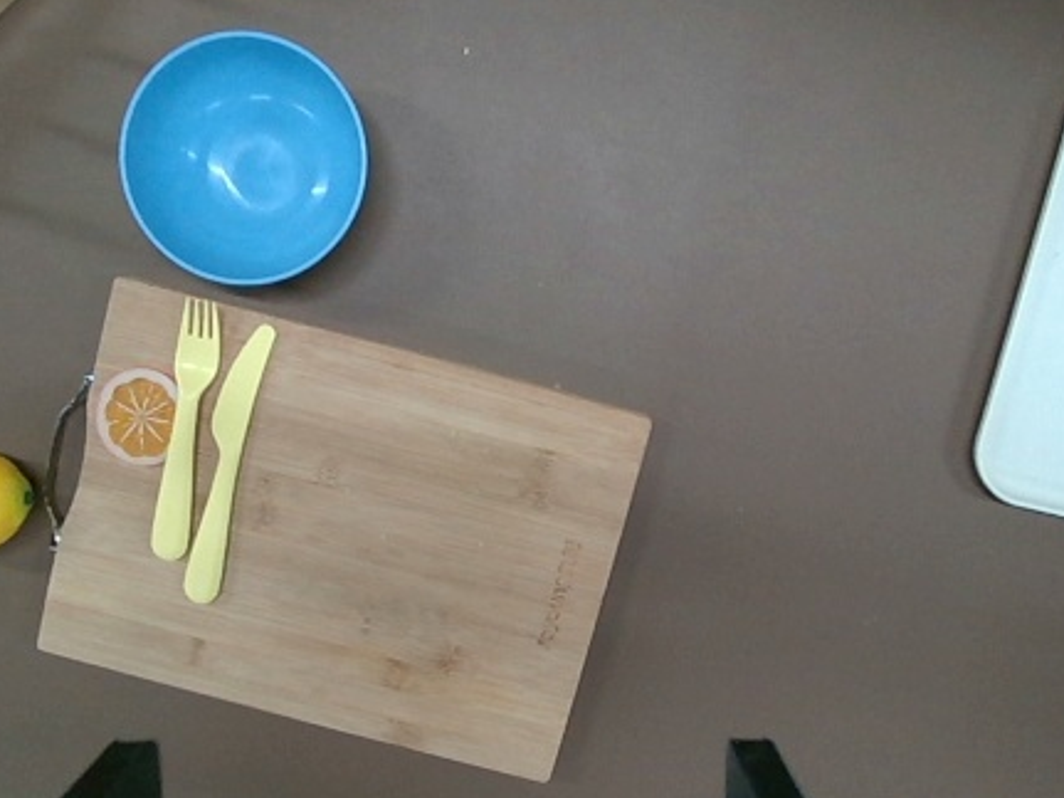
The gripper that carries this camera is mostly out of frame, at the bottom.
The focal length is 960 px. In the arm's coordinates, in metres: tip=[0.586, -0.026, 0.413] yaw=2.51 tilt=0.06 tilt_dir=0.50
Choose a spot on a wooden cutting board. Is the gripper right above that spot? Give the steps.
Wooden cutting board: pixel (430, 510)
Where the gripper would land: (508, 403)
Gap right in the picture ≈ -0.048 m
Gap up in the picture ≈ -0.063 m
Picture right, in the arm's axes = (cos(yaw), sin(yaw)) = (cos(2.51), sin(2.51)) = (-0.807, 0.590)
Picture up, in the arm's axes = (-sin(yaw), cos(yaw)) = (-0.590, -0.807)
Move = gap right * picture right + gap up * picture up = -0.048 * (-0.807, 0.590) + (-0.063) * (-0.590, -0.807) = (0.076, 0.023) m
Target = tip + move = (0.586, -0.026) + (0.076, 0.023) = (0.662, -0.003) m
Distance to move = sqrt(0.076^2 + 0.023^2) = 0.079 m
Lined up (within 0.02 m)? 0.079 >= 0.02, so no
